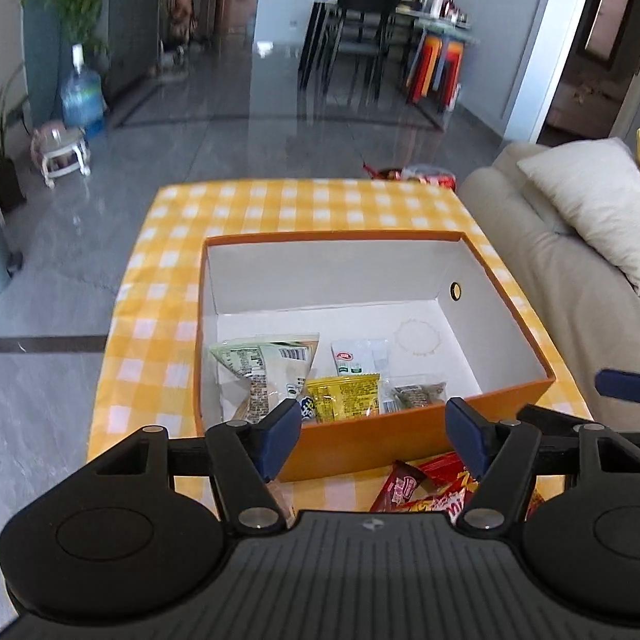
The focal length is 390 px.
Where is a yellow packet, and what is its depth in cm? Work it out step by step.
Location: (340, 397)
Opposite edges: (314, 401), (377, 392)
Size in the image = √((377 - 314)² + (401 - 392)²) = 64 px
Actual size ≈ 6.0 cm
Distance = focal length · actual size / size in the image = 390 · 6.0 / 64 = 36.6 cm
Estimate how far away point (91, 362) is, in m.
0.77
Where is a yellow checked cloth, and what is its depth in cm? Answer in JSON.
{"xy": [146, 383], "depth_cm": 35.2}
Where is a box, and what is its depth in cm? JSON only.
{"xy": [423, 292], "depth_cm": 50.3}
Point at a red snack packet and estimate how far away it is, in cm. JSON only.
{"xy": [403, 480], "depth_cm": 32.8}
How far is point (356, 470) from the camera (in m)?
0.33
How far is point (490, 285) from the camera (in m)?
0.40
